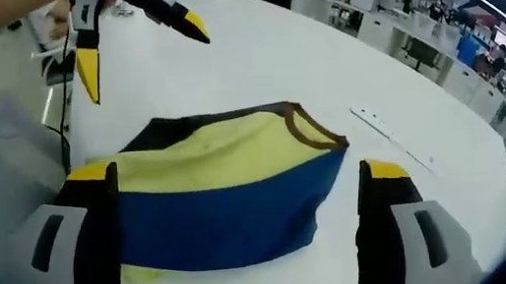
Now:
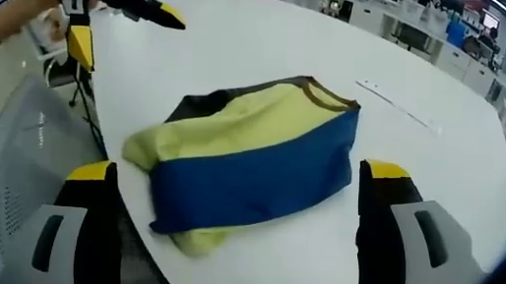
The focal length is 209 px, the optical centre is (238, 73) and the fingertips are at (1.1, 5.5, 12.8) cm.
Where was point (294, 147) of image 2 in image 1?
[266, 189]
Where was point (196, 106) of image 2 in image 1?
[161, 131]
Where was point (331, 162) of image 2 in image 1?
[298, 214]
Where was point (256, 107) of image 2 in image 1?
[225, 140]
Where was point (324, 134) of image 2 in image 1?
[300, 176]
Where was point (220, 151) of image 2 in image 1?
[177, 188]
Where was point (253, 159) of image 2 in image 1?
[215, 200]
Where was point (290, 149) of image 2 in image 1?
[261, 191]
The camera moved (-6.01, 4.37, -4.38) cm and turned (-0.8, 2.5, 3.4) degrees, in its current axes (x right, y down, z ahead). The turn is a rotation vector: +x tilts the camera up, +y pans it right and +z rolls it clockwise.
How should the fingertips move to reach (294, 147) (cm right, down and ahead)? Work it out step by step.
Same point in image 1: (266, 189)
Lens distortion: too large to triangulate
Depth by eye ≈ 30.4 cm
Right of the camera ≈ 8.8 cm
Down from the camera ≈ 11.6 cm
From the fingertips = (right, down, depth) − fingertips = (8.8, 11.6, 30.4) − (1.1, 5.5, 12.8) = (7.7, 6.1, 17.6) cm
Would the fingertips close on that exact spot? no
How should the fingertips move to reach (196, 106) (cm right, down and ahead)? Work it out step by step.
Same point in image 1: (161, 131)
Lens distortion: too large to triangulate
Depth by eye ≈ 38.0 cm
Right of the camera ≈ -7.8 cm
Down from the camera ≈ 6.1 cm
From the fingertips = (right, down, depth) − fingertips = (-7.8, 6.1, 38.0) − (1.1, 5.5, 12.8) = (-8.9, 0.6, 25.2) cm
Would the fingertips close on that exact spot? no
